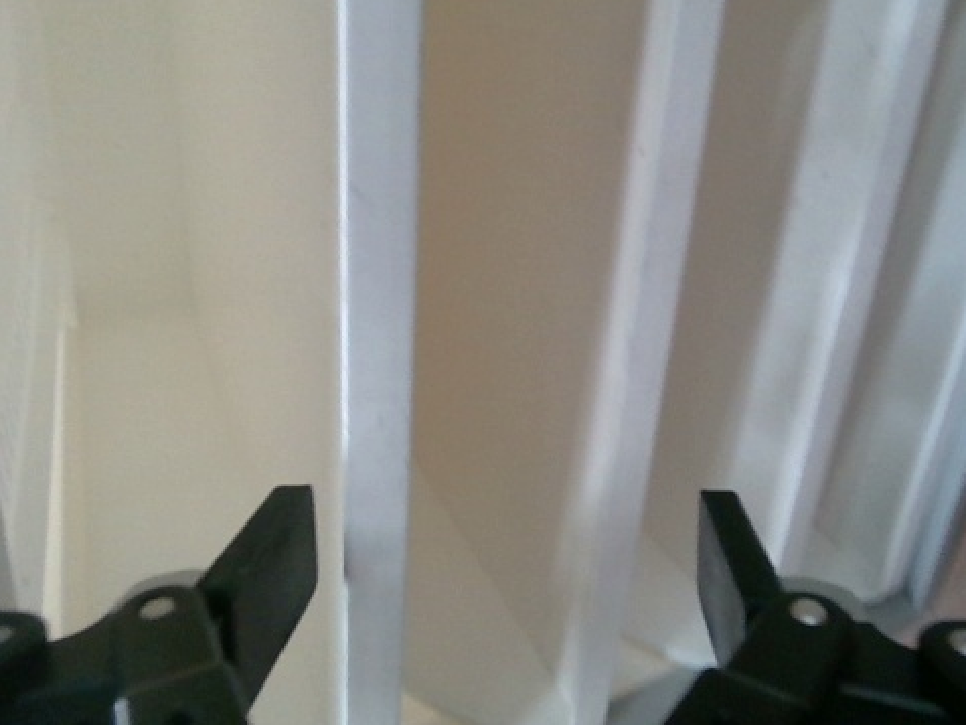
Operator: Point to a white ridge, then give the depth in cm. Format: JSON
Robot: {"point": [379, 158], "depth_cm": 12.5}
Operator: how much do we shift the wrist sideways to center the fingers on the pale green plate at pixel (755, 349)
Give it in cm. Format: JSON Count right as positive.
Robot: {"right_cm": null}
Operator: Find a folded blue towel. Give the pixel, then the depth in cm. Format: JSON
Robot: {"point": null, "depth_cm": null}
